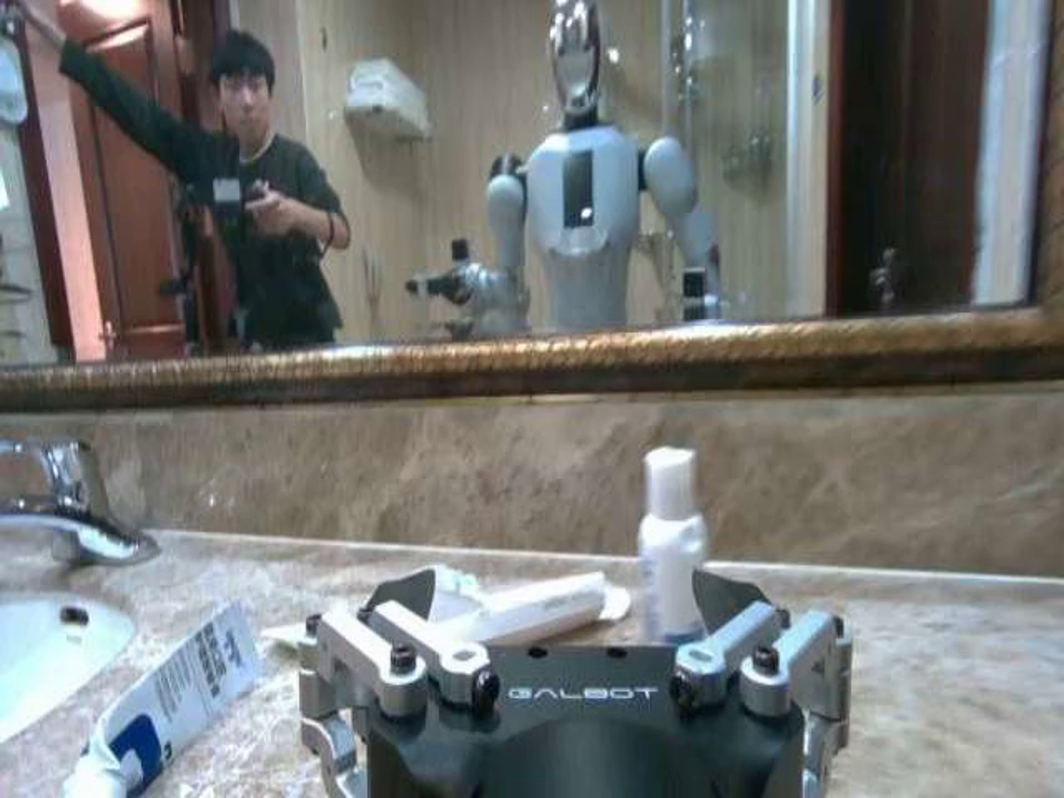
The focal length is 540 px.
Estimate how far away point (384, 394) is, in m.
0.62
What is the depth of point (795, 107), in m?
1.81
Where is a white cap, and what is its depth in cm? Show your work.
Location: (670, 466)
Opposite edges: (647, 484), (692, 484)
Apparent span = 692 − 647 = 45 px
True span ≈ 2.6 cm
Distance from the camera = focal length × true span ÷ apparent span = 540 × 2.6 ÷ 45 = 31.2 cm
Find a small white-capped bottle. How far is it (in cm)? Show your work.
Location: (674, 536)
Opposite edges: (639, 546), (707, 546)
Apparent span = 707 − 639 = 68 px
True span ≈ 4.0 cm
Distance from the camera = focal length × true span ÷ apparent span = 540 × 4.0 ÷ 68 = 31.8 cm
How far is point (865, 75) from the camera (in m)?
1.39
